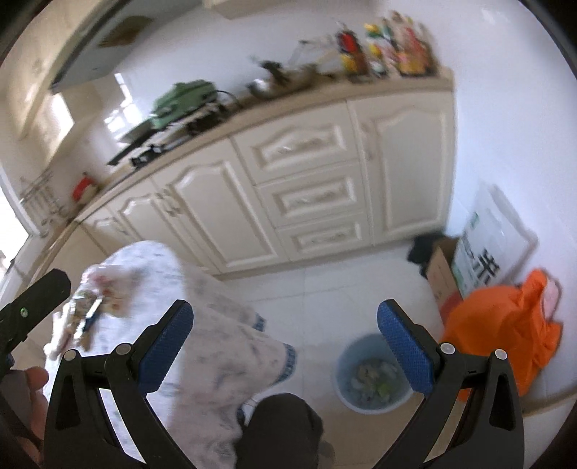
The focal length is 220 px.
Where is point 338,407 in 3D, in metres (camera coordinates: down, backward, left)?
(0.609, -0.604, -0.198)

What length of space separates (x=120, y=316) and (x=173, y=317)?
0.303 meters

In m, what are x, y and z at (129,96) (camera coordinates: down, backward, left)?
(-0.900, -0.960, 0.987)

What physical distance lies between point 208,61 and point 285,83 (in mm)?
602

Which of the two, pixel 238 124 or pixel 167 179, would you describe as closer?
pixel 238 124

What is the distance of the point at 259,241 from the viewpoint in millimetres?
987

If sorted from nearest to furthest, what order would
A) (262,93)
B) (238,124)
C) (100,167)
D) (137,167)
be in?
(238,124)
(262,93)
(137,167)
(100,167)

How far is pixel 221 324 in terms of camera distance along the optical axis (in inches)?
10.53

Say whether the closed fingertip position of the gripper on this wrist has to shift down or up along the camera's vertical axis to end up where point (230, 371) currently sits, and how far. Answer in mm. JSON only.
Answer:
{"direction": "down", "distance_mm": 135}

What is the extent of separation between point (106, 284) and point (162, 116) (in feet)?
2.201

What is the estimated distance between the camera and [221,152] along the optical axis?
27.44 inches

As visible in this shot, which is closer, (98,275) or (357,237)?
(98,275)

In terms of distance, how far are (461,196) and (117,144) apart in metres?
2.057

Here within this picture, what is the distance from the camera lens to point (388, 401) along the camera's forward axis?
53.1 cm

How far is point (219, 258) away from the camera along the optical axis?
3.570ft

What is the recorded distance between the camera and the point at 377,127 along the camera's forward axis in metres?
0.605

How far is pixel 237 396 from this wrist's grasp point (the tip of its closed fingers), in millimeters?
234

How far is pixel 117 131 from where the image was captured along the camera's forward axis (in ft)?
3.690

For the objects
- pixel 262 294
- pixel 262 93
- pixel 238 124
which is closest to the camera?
pixel 238 124

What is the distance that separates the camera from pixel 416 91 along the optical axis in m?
0.492

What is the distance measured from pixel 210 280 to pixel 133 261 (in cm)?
18.5

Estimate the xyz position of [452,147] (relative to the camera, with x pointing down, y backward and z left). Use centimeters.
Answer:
(-33.0, -59.9, -62.6)

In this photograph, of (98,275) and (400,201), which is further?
(400,201)

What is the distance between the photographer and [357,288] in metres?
0.942

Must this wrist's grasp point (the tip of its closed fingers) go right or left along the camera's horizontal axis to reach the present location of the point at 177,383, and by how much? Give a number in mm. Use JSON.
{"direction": "left", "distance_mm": 108}

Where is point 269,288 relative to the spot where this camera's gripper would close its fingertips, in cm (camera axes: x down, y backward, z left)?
(22.5, -96.9, 6.7)

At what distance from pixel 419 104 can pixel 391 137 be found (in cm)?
16.3
